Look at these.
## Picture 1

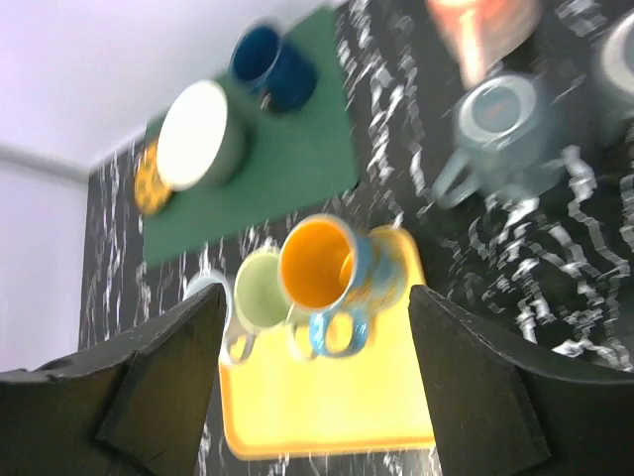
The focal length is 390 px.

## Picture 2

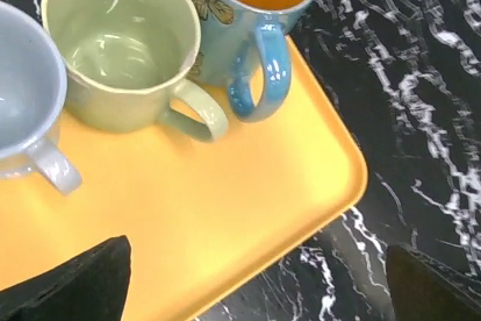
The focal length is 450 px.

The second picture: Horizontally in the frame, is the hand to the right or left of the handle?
Right
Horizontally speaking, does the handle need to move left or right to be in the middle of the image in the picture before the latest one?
Left
